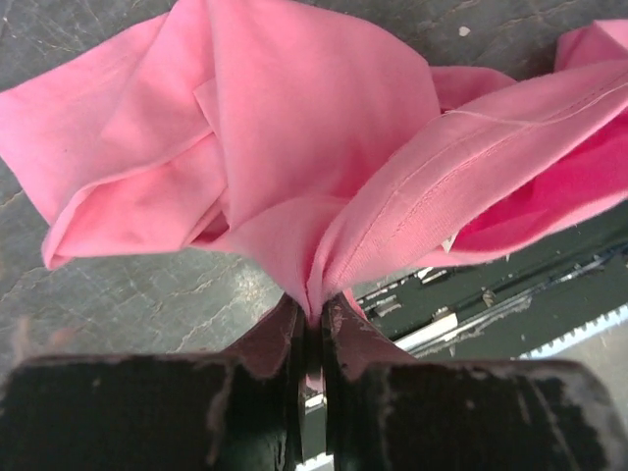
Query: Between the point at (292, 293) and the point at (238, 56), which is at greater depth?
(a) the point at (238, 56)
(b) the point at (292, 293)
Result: a
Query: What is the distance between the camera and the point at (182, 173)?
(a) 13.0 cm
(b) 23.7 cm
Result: b
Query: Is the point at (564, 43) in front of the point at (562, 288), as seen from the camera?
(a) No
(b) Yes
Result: b
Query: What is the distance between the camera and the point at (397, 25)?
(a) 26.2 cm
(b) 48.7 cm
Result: a
